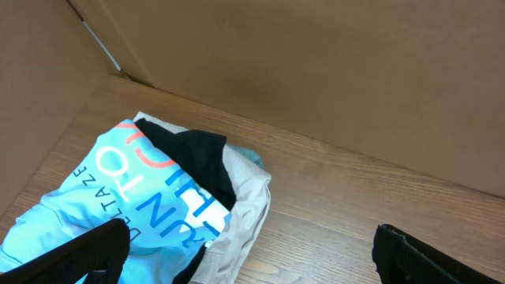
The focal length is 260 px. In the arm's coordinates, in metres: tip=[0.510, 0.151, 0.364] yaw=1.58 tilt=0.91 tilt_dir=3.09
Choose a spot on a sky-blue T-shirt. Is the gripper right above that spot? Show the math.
Sky-blue T-shirt: pixel (87, 200)
Going straight down, the gripper lands at: (234, 259)
Gap right in the image ~ -0.165 m
Gap up in the image ~ 0.053 m
Image right, in the arm's axes = (cos(yaw), sin(yaw)) = (cos(1.58), sin(1.58)) = (-0.009, 1.000)
Image up, in the arm's axes = (-sin(yaw), cos(yaw)) = (-1.000, -0.009)
Move = gap right * image right + gap up * image up = -0.165 * (-0.009, 1.000) + 0.053 * (-1.000, -0.009) = (-0.052, -0.165) m
Goal = tip + move = (0.510, 0.151) + (-0.052, -0.165) = (0.458, -0.014) m
Length of the move = sqrt((-0.052)**2 + (-0.165)**2) = 0.173 m
Lined up (within 0.02 m)? 0.173 >= 0.02, so no
